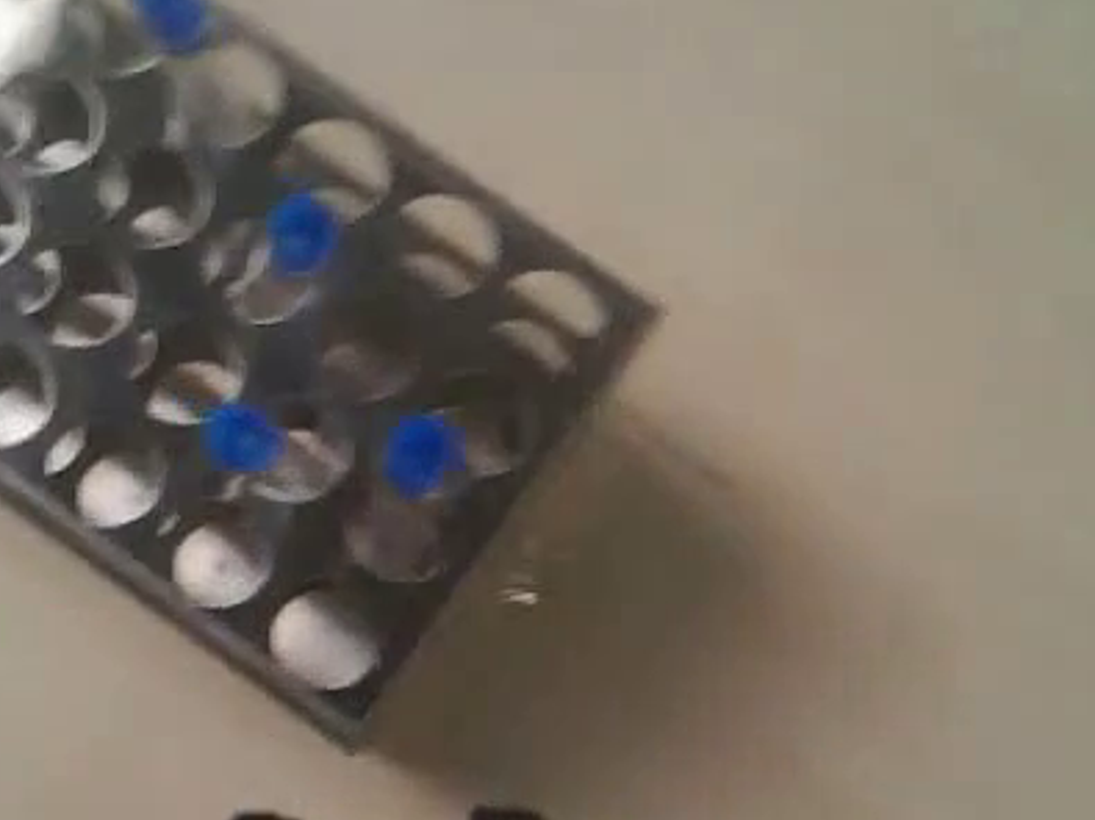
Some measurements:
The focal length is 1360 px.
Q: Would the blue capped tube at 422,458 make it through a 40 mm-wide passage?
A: yep
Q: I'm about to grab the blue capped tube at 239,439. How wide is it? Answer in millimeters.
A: 14
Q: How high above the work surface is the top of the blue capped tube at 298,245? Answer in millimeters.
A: 118
